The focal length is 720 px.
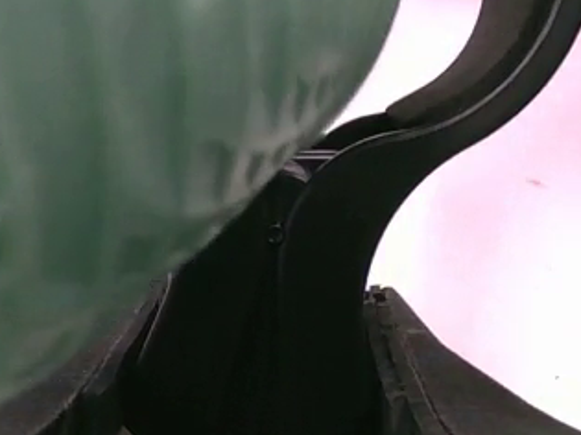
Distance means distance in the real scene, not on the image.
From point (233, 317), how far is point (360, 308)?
0.019 m

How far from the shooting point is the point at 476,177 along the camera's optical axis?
44.9 cm

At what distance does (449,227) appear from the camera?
1.397 ft

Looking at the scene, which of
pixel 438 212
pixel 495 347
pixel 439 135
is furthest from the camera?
pixel 438 212

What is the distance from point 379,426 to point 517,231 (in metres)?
0.335

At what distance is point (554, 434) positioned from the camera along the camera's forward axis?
0.074 metres

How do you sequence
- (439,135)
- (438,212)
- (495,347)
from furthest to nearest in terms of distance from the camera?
(438,212) > (495,347) > (439,135)

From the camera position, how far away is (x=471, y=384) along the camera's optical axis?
0.092 metres

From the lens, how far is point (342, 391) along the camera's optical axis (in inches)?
4.25

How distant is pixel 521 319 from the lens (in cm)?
38.8

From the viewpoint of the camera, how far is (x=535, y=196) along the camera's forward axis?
0.440 meters

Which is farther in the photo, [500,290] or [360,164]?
[500,290]

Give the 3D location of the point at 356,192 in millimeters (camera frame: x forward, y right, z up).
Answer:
(102, 9, 4)

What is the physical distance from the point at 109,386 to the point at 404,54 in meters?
0.455

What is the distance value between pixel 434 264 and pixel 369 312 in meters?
0.295

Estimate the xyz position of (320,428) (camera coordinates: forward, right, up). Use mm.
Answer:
(108, 4, -32)

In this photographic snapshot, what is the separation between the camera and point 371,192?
4.04 inches

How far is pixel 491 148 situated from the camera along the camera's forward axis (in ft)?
1.524

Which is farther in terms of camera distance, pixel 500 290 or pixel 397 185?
pixel 500 290

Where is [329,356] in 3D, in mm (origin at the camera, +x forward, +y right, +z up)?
(106, 6, -20)

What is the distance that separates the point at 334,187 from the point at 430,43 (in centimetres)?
45.5

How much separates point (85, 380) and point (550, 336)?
333 mm

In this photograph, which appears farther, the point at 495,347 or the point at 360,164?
the point at 495,347
